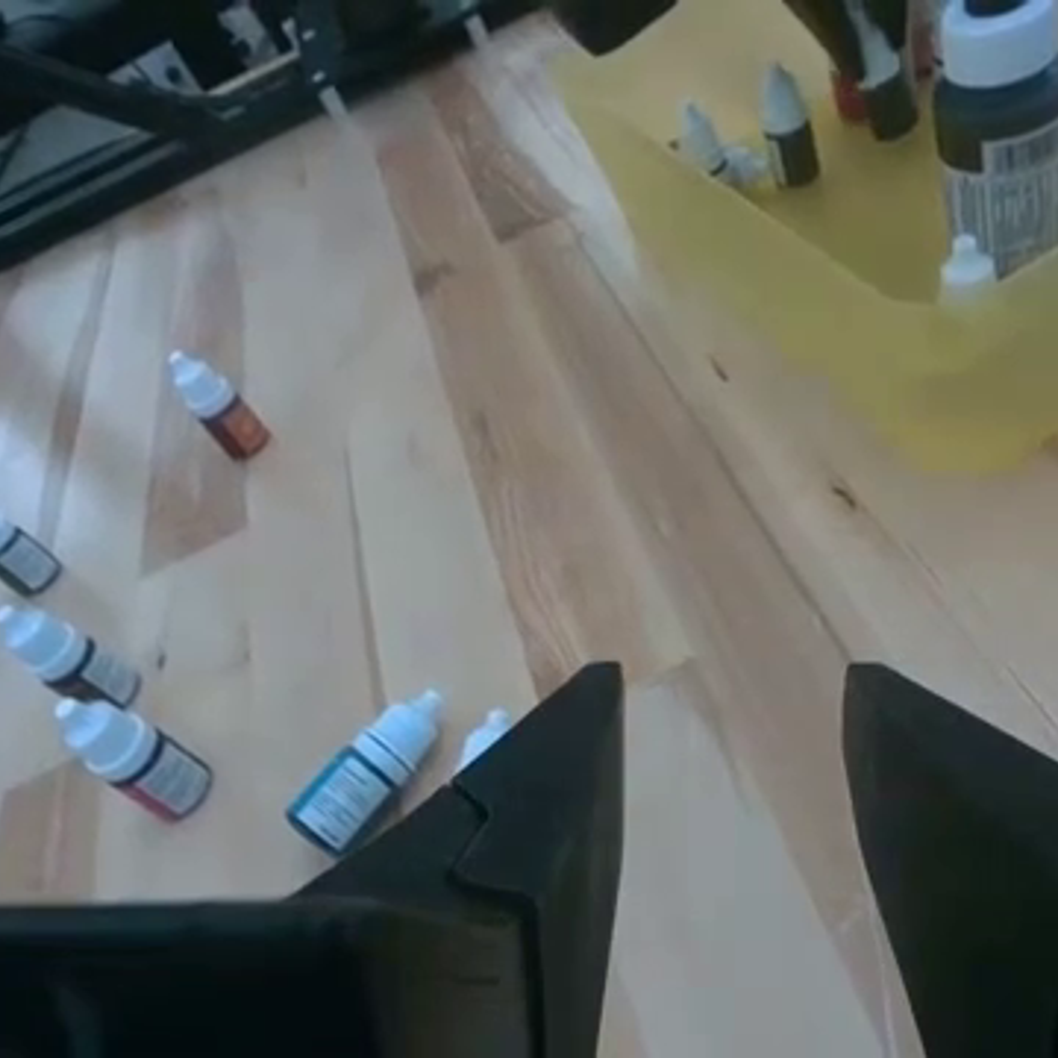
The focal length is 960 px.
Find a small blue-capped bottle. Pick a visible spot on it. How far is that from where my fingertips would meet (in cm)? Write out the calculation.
Where the fingertips would meet: at (739, 697), depth ≈ 10.9 cm
Small blue-capped bottle: at (336, 809), depth ≈ 23.9 cm
Forward = object depth - fingertip depth = 23.9 - 10.9 = 13.0 cm
Right of the fingertips ≈ -8.8 cm
Down from the fingertips ≈ 5.1 cm
Total distance = √(forward² + right² + down²) = √(13.0² + (-8.8)² + 5.1²) = 16.5 cm
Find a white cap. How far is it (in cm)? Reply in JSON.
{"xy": [997, 45], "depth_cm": 23.7}
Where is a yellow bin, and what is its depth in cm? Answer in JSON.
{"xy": [971, 380], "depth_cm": 23.2}
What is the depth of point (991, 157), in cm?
25.5
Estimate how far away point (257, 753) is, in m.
0.282
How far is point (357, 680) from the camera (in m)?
0.288
